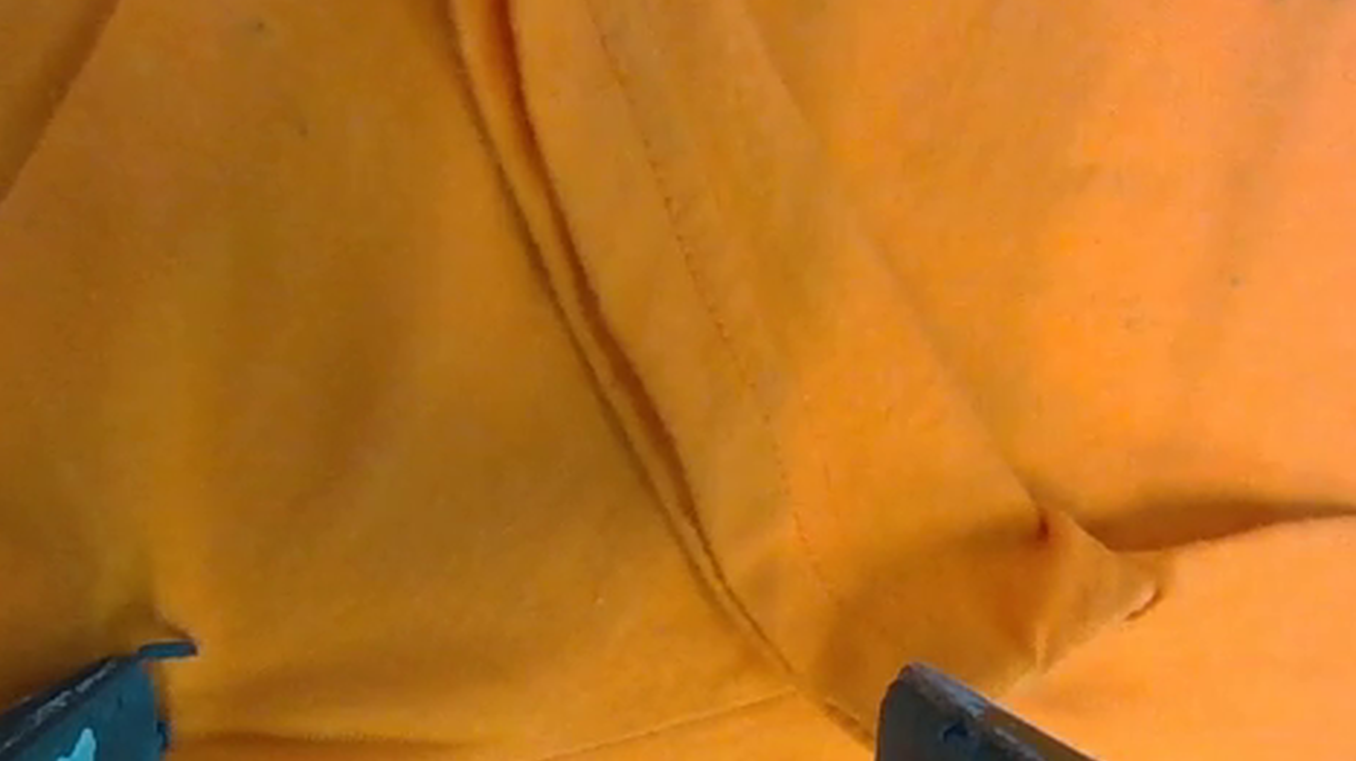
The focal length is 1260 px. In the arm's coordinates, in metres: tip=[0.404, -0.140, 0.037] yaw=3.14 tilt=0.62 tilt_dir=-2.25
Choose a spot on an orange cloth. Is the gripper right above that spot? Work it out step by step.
Orange cloth: pixel (619, 286)
Spot straight below the gripper: (463, 655)
Error right in the image ~ 0.020 m
Error up in the image ~ 0.045 m
Image right, in the arm's axes = (cos(yaw), sin(yaw)) = (cos(3.14), sin(3.14)) = (-1.000, 0.002)
Image up, in the arm's axes = (-sin(yaw), cos(yaw)) = (-0.002, -1.000)
Move = error right * image right + error up * image up = 0.020 * (-1.000, 0.002) + 0.045 * (-0.002, -1.000) = (-0.020, -0.045) m
Target = tip + move = (0.404, -0.140) + (-0.020, -0.045) = (0.384, -0.185) m
Length of the move = sqrt((-0.020)**2 + (-0.045)**2) = 0.049 m
Lined up (within 0.02 m)? 0.049 >= 0.02, so no
